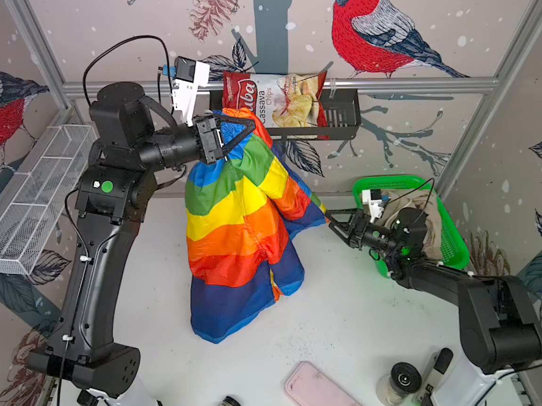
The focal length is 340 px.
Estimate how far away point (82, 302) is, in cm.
41.6
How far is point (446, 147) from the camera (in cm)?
114.3
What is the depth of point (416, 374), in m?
0.722
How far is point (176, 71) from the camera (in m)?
0.480
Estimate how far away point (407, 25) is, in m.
0.878
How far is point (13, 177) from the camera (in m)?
0.779
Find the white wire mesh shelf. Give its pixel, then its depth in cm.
(14, 244), 71.2 cm
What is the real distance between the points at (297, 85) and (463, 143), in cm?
61.5
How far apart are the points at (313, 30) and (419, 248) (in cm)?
61.6
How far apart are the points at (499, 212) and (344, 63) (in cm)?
59.8
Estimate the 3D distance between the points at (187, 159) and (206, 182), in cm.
11.4
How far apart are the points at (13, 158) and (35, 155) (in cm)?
4.7
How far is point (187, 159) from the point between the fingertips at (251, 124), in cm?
12.3
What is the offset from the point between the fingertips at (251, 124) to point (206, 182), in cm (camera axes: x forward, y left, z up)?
6.9, 8.3, -8.6
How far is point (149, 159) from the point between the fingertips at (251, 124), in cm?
17.4
